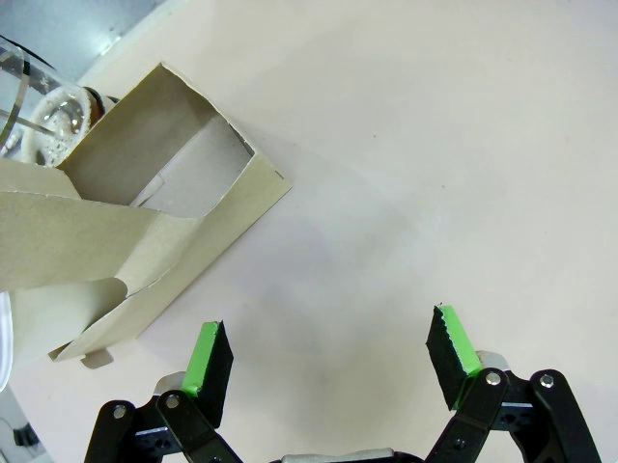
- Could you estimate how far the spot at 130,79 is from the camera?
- Maybe 27.3 centimeters.
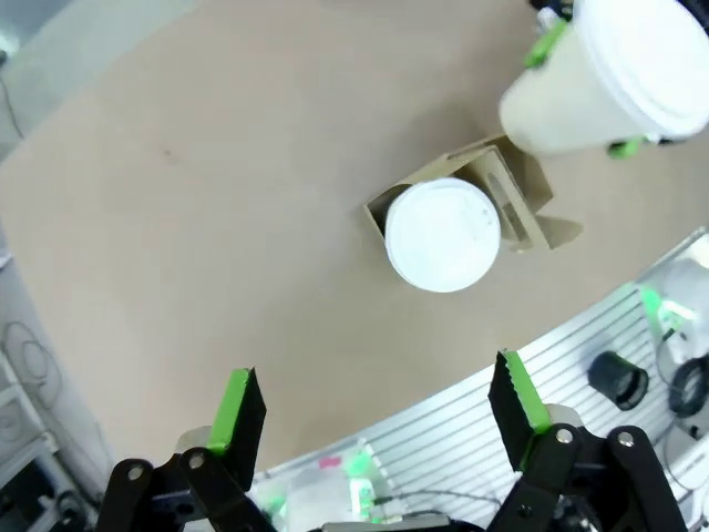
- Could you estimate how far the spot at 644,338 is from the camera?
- Maybe 65.7 centimeters.
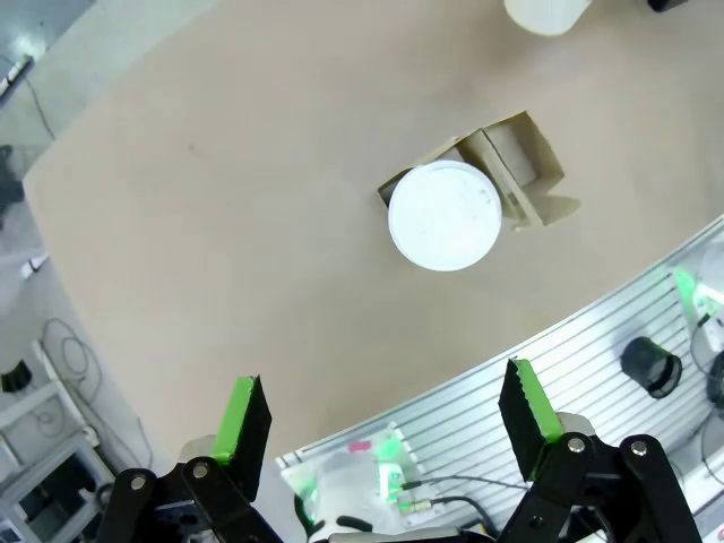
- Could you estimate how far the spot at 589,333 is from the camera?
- Maybe 56.2 centimeters.
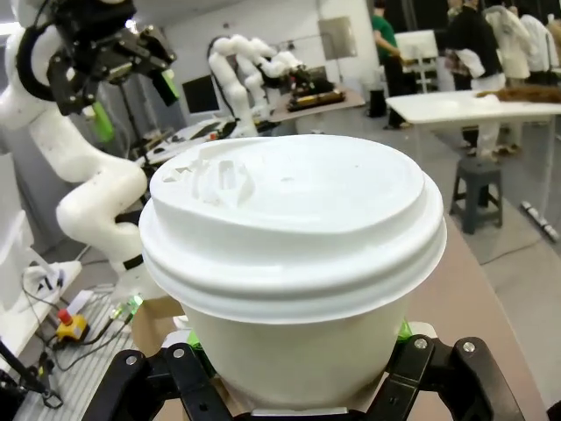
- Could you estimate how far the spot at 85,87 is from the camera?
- Maybe 24.1 centimeters.
